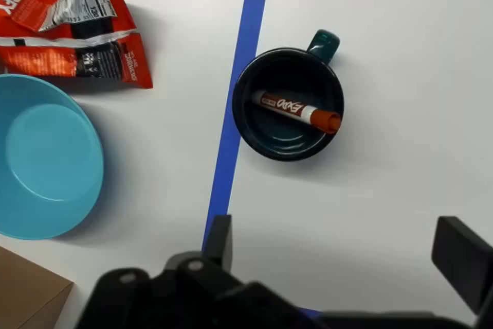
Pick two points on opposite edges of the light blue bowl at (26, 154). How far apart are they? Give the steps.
Actual size ≈ 18.0 cm
Opposite edges: (20, 239), (25, 75)
Size in pixels = √((25 − 20)² + (239 − 75)²) = 164 px
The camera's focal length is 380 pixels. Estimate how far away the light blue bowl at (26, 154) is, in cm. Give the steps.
Distance from the camera = focal length × actual size ÷ size in pixels = 380 × 18.0 ÷ 164 = 41.7 cm
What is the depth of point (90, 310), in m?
0.10
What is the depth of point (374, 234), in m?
0.46
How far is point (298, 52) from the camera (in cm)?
33.7
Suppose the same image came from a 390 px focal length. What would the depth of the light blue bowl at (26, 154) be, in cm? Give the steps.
Distance from the camera = focal length × actual size ÷ size in pixels = 390 × 18.0 ÷ 164 = 42.8 cm
